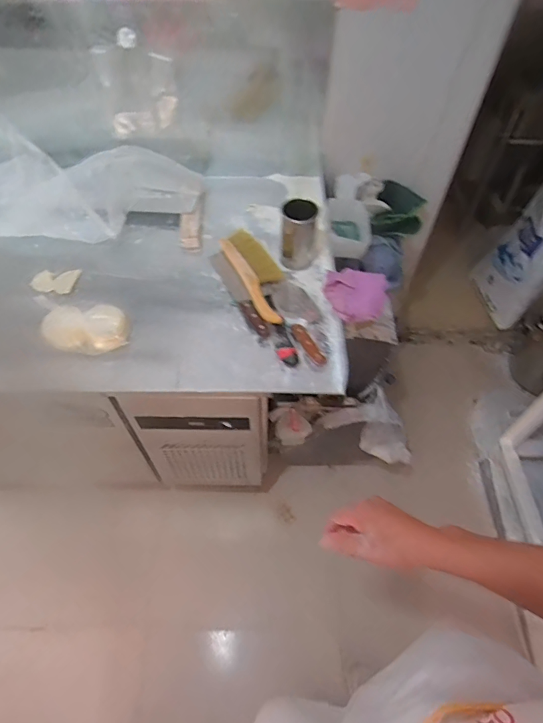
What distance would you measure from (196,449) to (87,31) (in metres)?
1.12

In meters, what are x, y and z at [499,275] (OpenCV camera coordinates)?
(1.158, -0.437, 2.144)

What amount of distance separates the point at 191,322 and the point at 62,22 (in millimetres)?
795

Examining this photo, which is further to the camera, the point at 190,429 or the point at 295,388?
the point at 190,429

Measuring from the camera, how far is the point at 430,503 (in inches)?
66.20

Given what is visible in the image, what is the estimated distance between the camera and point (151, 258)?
3.896ft

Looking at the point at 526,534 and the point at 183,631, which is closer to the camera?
the point at 183,631

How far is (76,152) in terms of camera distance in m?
1.32

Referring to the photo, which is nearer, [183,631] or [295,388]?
[295,388]

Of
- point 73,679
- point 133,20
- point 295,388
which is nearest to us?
point 295,388

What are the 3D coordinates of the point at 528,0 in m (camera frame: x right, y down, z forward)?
(0.940, -1.321, 1.543)

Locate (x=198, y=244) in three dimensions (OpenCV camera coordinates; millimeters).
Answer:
(-208, -332, 1195)

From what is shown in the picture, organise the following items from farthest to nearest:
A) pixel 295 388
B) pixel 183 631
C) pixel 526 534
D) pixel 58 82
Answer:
1. pixel 526 534
2. pixel 183 631
3. pixel 58 82
4. pixel 295 388

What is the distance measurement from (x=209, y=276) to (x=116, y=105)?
1.875 feet

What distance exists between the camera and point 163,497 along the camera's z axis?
158.8 cm

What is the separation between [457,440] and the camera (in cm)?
183.9

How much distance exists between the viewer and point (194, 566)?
1559 mm

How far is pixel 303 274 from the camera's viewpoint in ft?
3.67

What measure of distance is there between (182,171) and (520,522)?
1.77 meters

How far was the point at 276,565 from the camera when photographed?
5.206 ft

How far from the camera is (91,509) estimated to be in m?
1.50

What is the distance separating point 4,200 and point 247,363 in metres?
0.89

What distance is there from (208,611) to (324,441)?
735 millimetres
